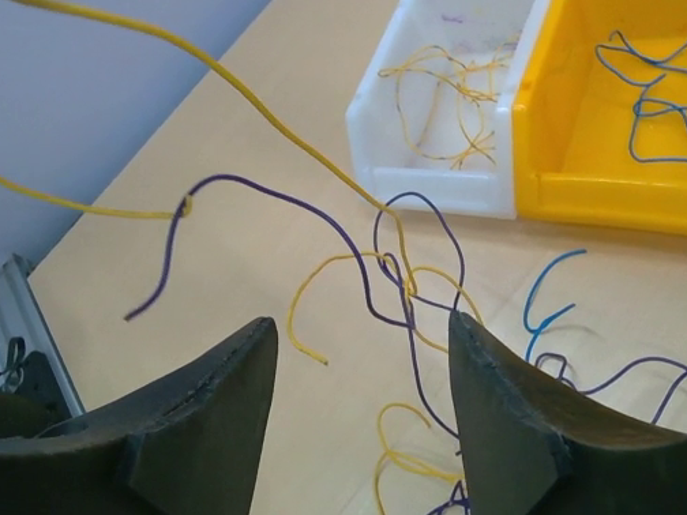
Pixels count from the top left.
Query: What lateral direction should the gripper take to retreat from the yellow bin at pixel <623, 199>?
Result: left
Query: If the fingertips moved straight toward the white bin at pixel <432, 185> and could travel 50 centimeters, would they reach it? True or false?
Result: true
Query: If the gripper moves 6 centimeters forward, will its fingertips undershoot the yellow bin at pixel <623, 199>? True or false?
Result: true
